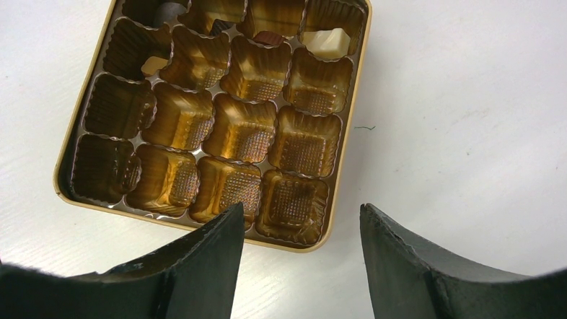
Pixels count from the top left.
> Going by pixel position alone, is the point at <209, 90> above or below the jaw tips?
The point at <209, 90> appears above the jaw tips in the image.
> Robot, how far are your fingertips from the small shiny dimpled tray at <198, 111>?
Close to 14.0 cm.
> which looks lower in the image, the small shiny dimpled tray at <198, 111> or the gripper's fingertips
The gripper's fingertips are lower in the image.
